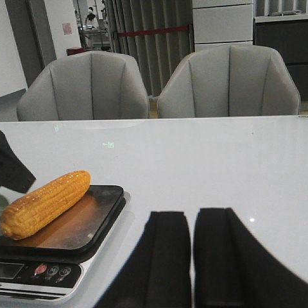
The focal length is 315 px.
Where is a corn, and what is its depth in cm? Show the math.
Pixel: (44, 203)
Endpoints: (1, 232), (89, 174)
Span in pixels = √((89 − 1)² + (232 − 174)²) = 105 px
Real span ≈ 13.3 cm
Depth = focal length × real span / span in pixels = 315 × 13.3 / 105 = 39.9 cm
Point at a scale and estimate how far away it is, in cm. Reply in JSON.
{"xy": [82, 225], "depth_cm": 39.4}
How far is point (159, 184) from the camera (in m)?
0.557
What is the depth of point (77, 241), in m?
0.368
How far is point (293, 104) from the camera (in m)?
0.998
